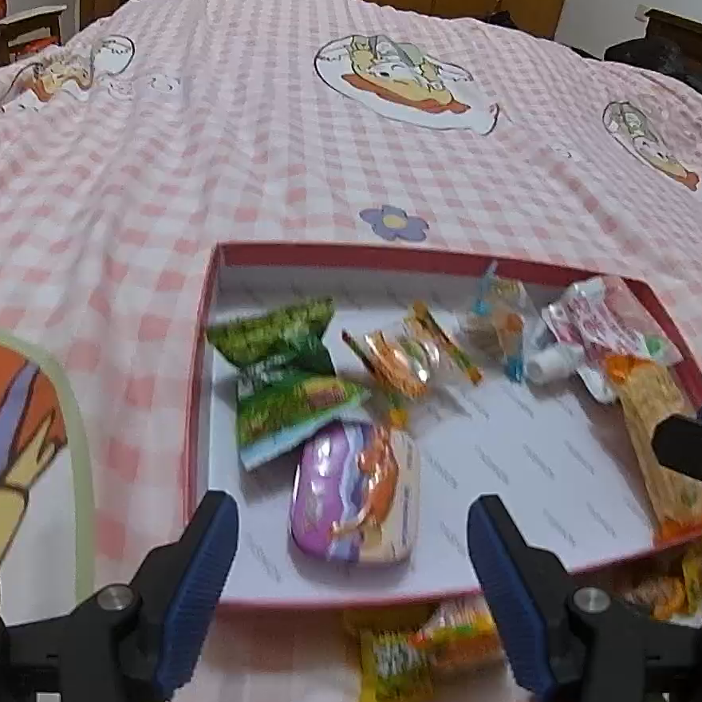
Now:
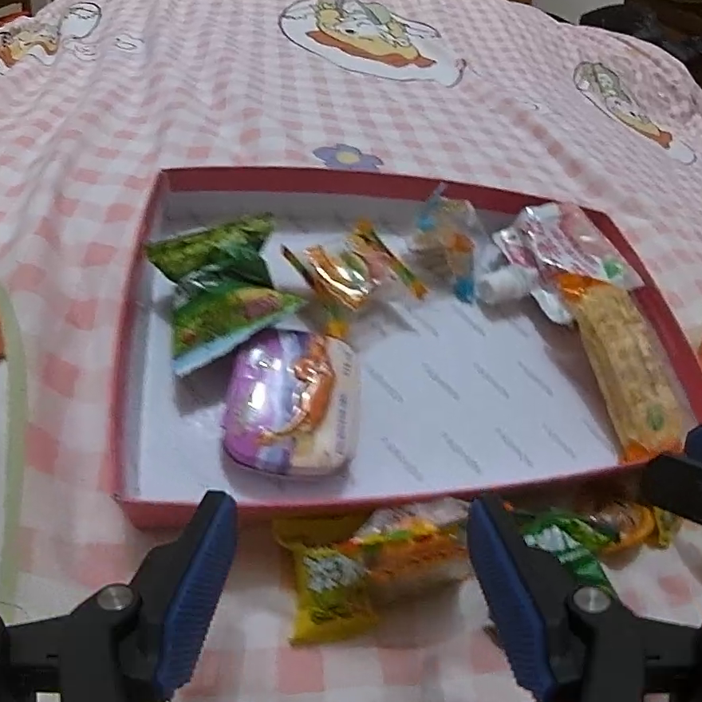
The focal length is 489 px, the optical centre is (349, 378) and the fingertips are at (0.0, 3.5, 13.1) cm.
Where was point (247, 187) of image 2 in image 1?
[302, 263]
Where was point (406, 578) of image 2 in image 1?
[465, 662]
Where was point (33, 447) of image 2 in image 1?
[102, 535]
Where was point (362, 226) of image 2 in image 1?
[417, 307]
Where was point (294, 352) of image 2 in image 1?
[359, 445]
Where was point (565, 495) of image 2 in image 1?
[604, 574]
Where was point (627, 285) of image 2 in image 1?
[667, 362]
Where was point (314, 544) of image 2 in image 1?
[382, 632]
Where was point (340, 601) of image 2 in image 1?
[403, 682]
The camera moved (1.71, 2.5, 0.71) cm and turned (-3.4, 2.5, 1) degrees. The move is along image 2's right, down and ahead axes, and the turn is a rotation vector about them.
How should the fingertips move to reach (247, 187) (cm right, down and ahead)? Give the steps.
Match in image 1: (302, 263)
Lens distortion: too large to triangulate
Depth by eye ≈ 23.7 cm
Right of the camera ≈ -5.3 cm
Down from the camera ≈ -9.9 cm
Offset = (right, down, depth) − fingertips = (-5.3, -9.9, 23.7) − (0.0, 3.5, 13.1) = (-5.3, -13.4, 10.6) cm
Would closing now pinch that exact spot? no
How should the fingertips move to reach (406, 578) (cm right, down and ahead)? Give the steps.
Match in image 1: (465, 662)
Lens distortion: too large to triangulate
Depth by eye ≈ 14.0 cm
Right of the camera ≈ 1.7 cm
Down from the camera ≈ 6.1 cm
Offset = (right, down, depth) − fingertips = (1.7, 6.1, 14.0) − (0.0, 3.5, 13.1) = (1.7, 2.6, 0.9) cm
Would closing now pinch that exact spot? no
